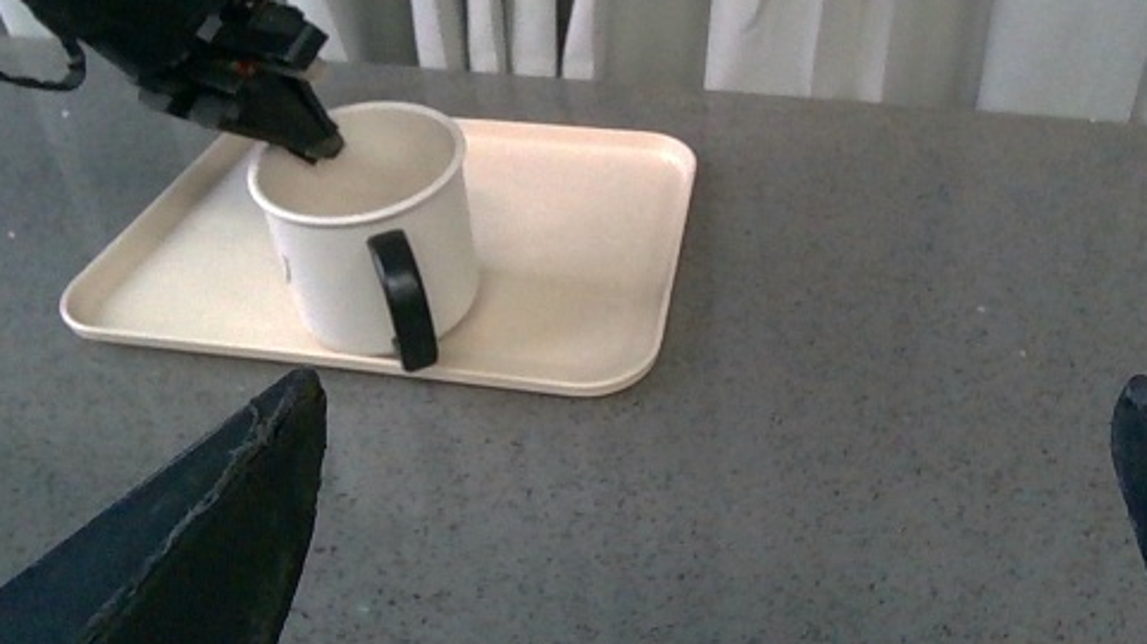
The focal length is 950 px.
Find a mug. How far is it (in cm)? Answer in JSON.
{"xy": [368, 223], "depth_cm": 40.1}
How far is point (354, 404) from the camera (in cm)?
42.3
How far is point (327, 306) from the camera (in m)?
0.43
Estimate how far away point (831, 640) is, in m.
0.33
